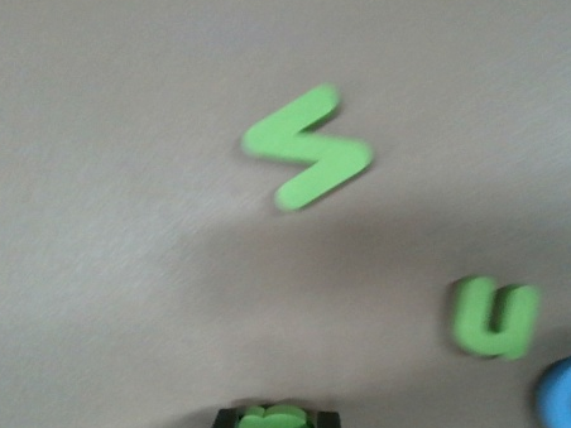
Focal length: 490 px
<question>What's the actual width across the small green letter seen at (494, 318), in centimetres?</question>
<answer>Around 2.6cm</answer>
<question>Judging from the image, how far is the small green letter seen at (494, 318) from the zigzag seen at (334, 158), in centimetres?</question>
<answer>Around 7.4cm</answer>
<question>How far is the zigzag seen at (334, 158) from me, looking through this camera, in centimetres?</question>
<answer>Around 15.3cm</answer>
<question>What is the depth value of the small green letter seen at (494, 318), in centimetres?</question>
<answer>Around 16.1cm</answer>
